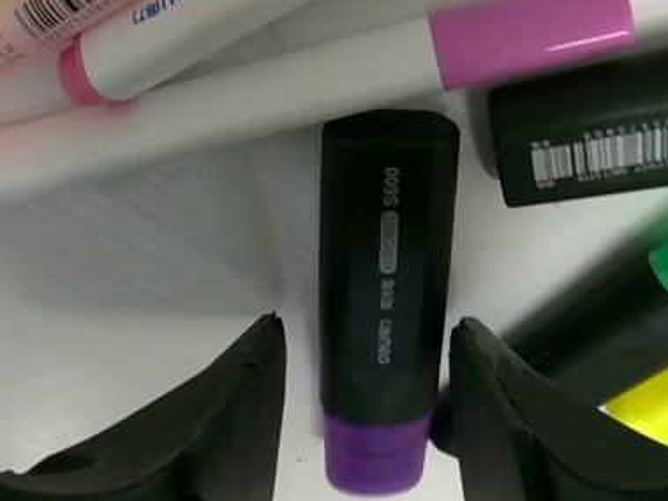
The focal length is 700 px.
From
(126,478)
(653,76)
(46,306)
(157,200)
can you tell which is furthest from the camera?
(46,306)

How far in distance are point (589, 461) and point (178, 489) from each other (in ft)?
0.138

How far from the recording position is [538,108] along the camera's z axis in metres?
0.110

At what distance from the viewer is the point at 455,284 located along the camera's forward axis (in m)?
0.150

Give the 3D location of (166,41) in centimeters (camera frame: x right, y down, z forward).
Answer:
(-2.5, -3.2, 10.5)

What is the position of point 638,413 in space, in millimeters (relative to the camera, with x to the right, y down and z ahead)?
(73, 39, 162)

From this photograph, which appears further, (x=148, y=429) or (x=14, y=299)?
(x=14, y=299)

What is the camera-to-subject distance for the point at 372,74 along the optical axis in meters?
0.109

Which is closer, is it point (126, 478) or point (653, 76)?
point (126, 478)

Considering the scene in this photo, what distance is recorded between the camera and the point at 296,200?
0.135 m

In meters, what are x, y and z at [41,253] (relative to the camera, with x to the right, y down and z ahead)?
(-0.059, 0.000, 0.145)

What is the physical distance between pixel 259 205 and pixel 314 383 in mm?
58

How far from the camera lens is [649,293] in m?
0.138

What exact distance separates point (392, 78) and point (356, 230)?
3.0 centimetres

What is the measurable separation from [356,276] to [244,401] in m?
0.039

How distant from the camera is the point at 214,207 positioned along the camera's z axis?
0.136m

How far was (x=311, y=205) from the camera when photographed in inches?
5.34

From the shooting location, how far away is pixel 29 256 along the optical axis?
5.75 inches

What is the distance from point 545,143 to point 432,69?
0.023 m

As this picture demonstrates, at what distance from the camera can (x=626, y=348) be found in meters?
0.145

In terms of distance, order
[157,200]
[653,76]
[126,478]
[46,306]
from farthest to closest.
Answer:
[46,306] → [157,200] → [653,76] → [126,478]

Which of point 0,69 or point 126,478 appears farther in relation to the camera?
point 0,69

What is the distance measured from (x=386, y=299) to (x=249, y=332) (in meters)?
0.027
